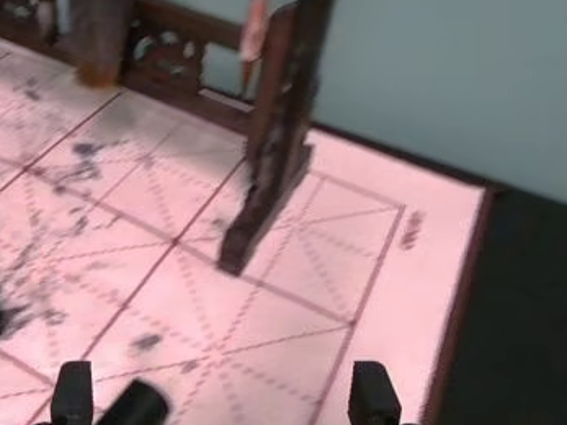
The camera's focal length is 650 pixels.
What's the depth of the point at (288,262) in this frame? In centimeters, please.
35cm
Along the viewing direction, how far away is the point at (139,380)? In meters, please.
0.26m
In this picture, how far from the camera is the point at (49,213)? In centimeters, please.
34cm
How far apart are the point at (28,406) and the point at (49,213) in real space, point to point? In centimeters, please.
11cm
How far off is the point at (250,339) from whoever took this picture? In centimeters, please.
30cm
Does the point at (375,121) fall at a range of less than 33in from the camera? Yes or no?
yes
